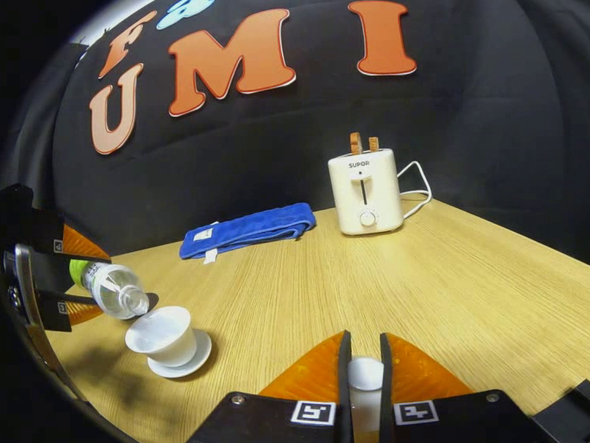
1. Which is the more faraway one, the wooden table @ (487, 297) or the cream toaster @ (365, 191)?
The cream toaster is further.
2. I'd like the distance from the camera to pixel (235, 307). In mm, please.
Looks like 314 millimetres.
3. Camera-to-folded blue towel @ (248, 230) range (mm)?
It's roughly 607 millimetres from the lens.
4. From where the camera sits, does pixel (218, 140) lie nearer than the small white lid @ (365, 373)?
no
